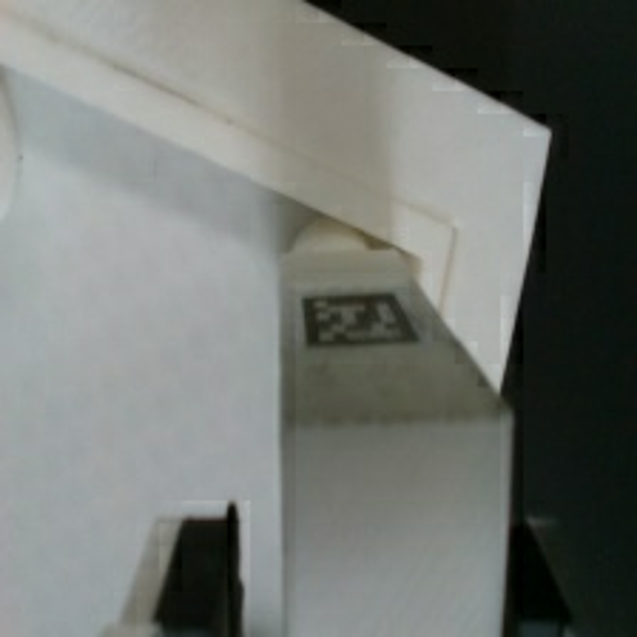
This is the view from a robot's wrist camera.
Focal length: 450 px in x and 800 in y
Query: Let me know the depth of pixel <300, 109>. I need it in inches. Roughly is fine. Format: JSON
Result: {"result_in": 5}
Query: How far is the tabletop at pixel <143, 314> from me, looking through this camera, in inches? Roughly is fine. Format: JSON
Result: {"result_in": 6}
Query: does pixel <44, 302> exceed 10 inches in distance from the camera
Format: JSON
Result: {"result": false}
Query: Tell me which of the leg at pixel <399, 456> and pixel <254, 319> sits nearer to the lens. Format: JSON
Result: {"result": "leg at pixel <399, 456>"}
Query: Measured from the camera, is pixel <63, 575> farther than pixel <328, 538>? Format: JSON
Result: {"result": true}
